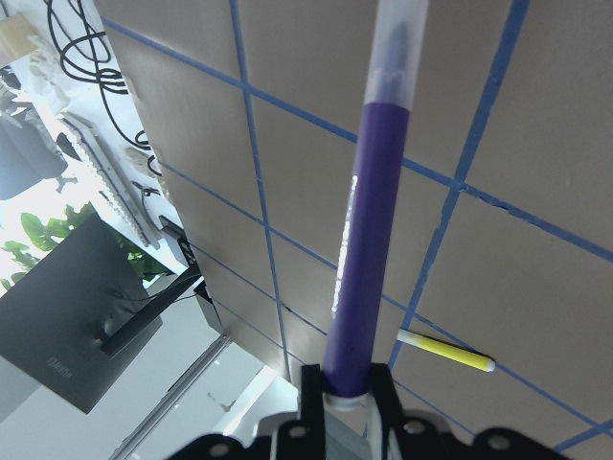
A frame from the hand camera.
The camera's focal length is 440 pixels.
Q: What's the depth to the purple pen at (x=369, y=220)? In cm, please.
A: 14.2 centimeters, roughly.
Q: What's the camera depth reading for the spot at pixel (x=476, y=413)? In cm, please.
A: I'd say 65.0 centimeters.
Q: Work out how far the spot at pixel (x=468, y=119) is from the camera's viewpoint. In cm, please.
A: Depth: 33.2 centimeters.
